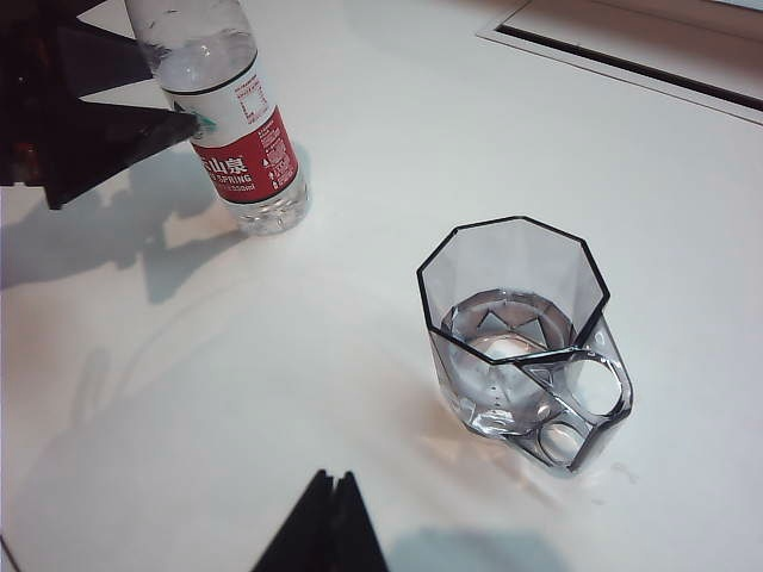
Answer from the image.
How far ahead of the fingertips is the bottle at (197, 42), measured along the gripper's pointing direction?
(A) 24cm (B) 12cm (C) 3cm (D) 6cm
(A) 24cm
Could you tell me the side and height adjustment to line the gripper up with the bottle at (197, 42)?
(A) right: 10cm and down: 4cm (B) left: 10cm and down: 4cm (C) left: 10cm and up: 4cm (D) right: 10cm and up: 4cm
(C) left: 10cm and up: 4cm
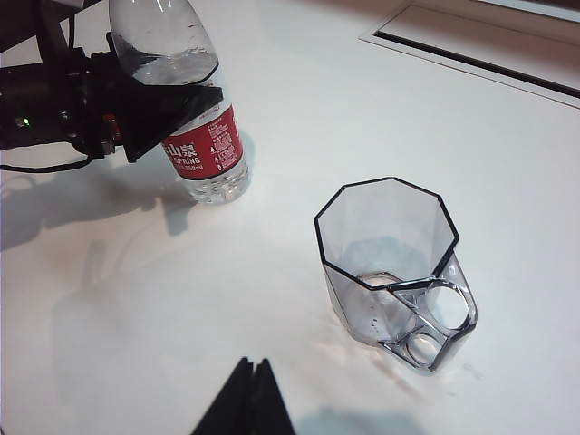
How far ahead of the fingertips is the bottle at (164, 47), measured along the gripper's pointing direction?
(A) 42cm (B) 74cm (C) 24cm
(C) 24cm
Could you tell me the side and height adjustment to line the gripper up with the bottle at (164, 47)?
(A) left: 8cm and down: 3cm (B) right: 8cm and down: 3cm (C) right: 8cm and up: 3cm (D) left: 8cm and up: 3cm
(D) left: 8cm and up: 3cm
